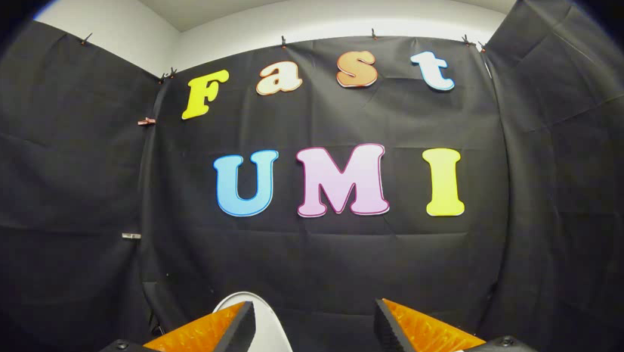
is the camera less than 40 centimetres away from the spot at pixel (503, 296)
Answer yes or no.
no
how far away is the spot at pixel (177, 318) from the camera in this shot
[cm] Round it.
99
Does the spot at pixel (438, 149) fall at a range of less than 40 centimetres from the camera? Answer yes or no.
no
does the spot at pixel (140, 138) sit further than 100 centimetres away from the lens
Answer yes or no.
yes
Estimate depth: the spot at pixel (291, 289). [cm] Round it.
91
Could you estimate how far the spot at pixel (472, 256) is from the camera in cm? Round it.
79
What distance separates the spot at pixel (430, 228) from the camera in cm? Round it.
85
